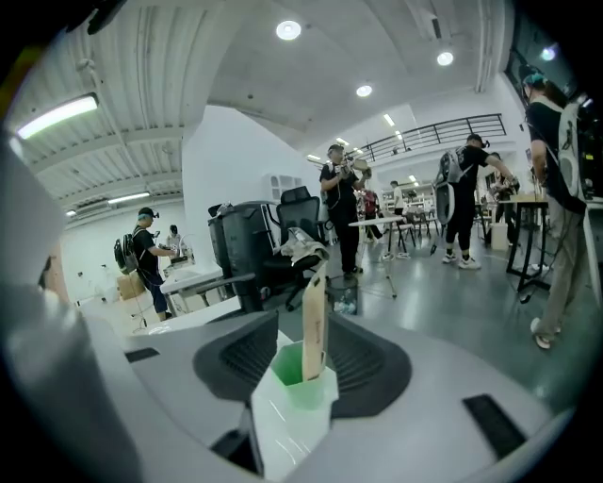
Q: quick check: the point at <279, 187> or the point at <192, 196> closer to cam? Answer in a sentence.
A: From the camera's viewpoint, the closer of the point at <279, 187> and the point at <192, 196> is the point at <192, 196>.
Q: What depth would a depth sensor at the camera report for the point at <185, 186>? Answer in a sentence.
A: From where the picture was taken, the point at <185, 186> is about 1.34 m away.
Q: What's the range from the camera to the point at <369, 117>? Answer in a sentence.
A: The range from the camera to the point at <369, 117> is 4.57 m.
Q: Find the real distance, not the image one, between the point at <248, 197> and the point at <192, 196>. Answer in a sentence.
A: As the crow flies, the point at <248, 197> to the point at <192, 196> is 1.24 m.
